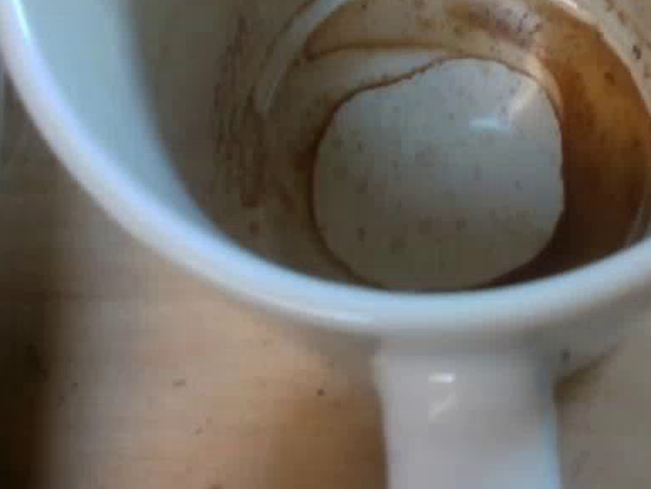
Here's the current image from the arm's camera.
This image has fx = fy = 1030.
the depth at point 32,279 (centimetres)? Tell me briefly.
Depth: 18.9 centimeters.
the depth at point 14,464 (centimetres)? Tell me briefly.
18.2 centimeters, roughly.
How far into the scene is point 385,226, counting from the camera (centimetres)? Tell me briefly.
Roughly 17.6 centimeters.
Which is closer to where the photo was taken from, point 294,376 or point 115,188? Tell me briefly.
Point 115,188 is nearer the lens.
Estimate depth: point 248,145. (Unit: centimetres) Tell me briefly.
Roughly 15.9 centimeters.
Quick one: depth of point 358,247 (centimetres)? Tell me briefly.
It's roughly 17.5 centimeters from the lens.
